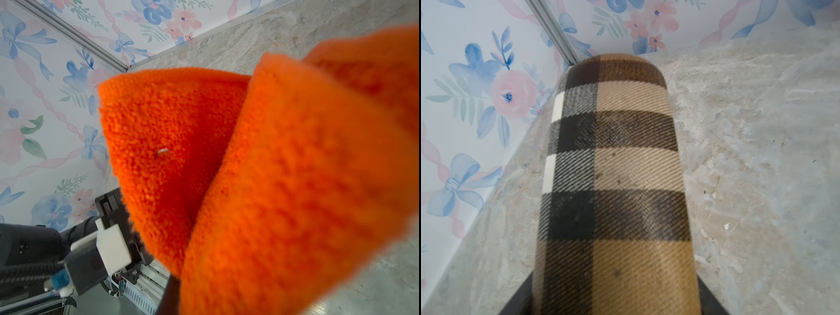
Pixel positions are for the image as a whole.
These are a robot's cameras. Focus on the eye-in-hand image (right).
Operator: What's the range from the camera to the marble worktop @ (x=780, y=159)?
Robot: 11.8 inches
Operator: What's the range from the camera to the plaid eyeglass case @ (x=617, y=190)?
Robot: 2.7 inches
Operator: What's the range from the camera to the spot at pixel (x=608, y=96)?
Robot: 3.3 inches
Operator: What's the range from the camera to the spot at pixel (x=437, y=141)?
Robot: 16.2 inches
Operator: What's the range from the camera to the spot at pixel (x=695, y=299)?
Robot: 2.7 inches
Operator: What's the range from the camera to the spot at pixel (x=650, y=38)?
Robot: 22.7 inches
